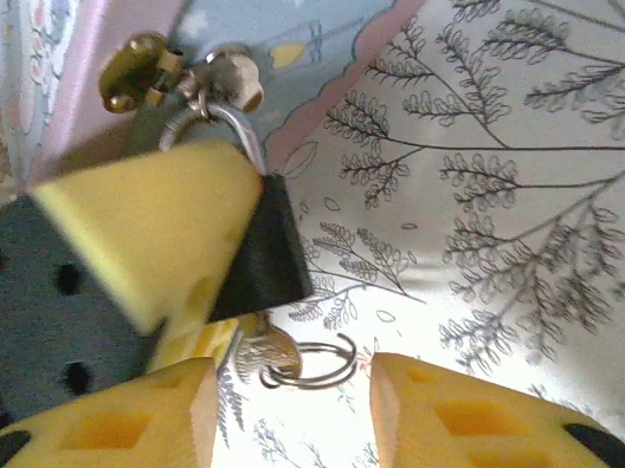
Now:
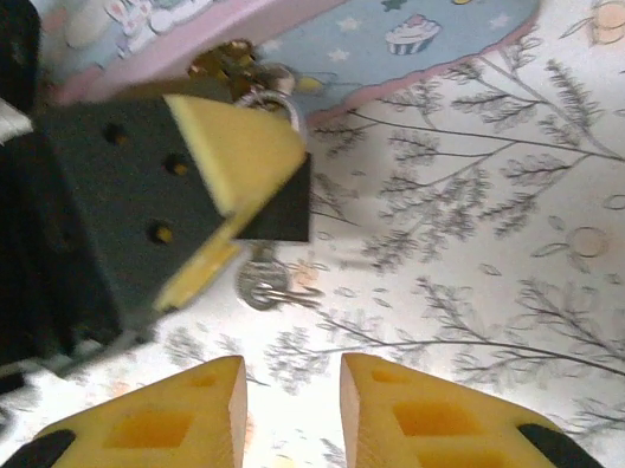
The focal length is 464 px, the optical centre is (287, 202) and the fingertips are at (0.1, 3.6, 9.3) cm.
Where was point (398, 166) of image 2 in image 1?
[462, 211]
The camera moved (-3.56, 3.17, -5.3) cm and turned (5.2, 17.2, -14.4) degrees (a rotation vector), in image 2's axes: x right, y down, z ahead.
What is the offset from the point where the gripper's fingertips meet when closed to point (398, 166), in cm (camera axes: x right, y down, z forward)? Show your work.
In image 1: (462, 211)
Lens distortion: small
Without the rotation = (462, 211) rotated by (-5.2, -17.2, 14.4) degrees = (305, 276)
Parallax in y = 276 - 166 = 110 px
Pixels from centre = 276 - 202 = 74 px
Depth = (focal length · move down - pixels from centre · move ahead) / parallax = (464 · 3.17 - 74 · (-5.3)) / 110 = (1470.88 - (-392.2)) / 110 = 1863.08 / 110 = 16.9 cm
Right of the camera = (x - centre x) · depth / focal length = (398 - 287) · 16.9 / 464 = 4.0 cm
Down from the camera = (y - centre y) · depth / focal length = (166 - 202) · 16.9 / 464 = -1.3 cm
From the fingertips = (right, down, depth) - fingertips = (4.0, -1.3, 16.9) - (0.1, 3.6, 9.3) = (3.9, -4.9, 7.6) cm
Is that point where the fingertips would close? no
